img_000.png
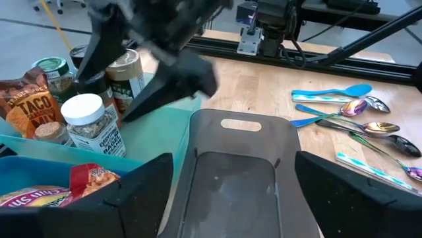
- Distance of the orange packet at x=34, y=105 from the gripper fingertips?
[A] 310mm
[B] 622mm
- A
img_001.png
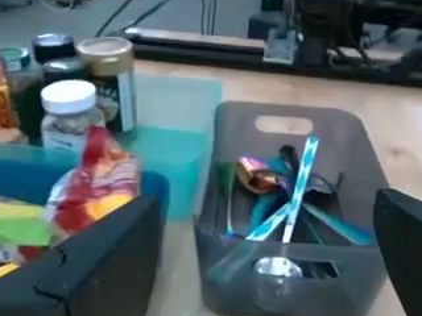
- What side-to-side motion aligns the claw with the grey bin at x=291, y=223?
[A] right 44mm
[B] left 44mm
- A
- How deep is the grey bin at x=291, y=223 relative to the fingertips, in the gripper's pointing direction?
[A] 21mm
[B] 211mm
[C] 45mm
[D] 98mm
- B
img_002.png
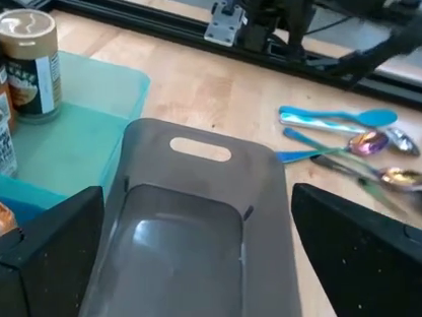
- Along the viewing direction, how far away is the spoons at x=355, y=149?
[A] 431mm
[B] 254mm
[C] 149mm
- A
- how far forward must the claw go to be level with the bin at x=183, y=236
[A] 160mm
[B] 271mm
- A
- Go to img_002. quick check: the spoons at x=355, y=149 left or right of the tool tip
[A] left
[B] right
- B
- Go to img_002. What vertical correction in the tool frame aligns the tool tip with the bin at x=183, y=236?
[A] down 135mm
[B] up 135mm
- A
